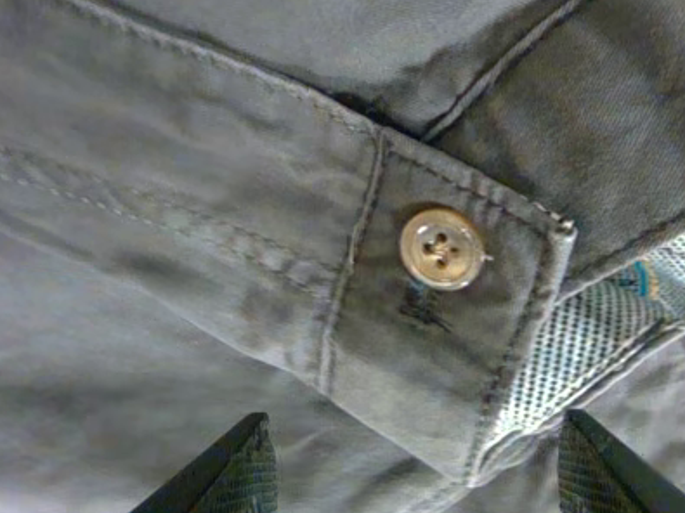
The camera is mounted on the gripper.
Q1. Is the grey fabric at (179, 108) on the gripper's right or left side?
A1. left

Q2. Estimate the distance between the camera and the grey fabric at (179, 108).
A2. 96 millimetres

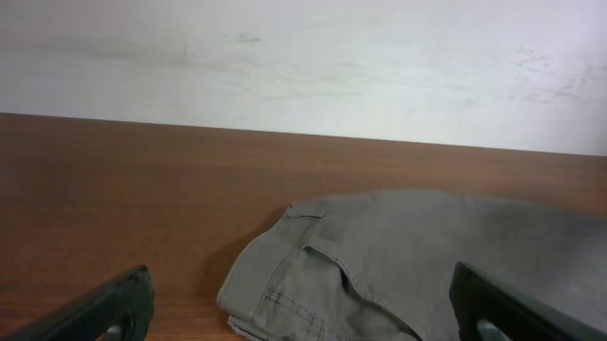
Q3. Is the grey fabric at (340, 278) on the gripper's right or left side?
A3. right

Q4. Estimate the distance between the camera and the grey fabric.
A4. 309 millimetres

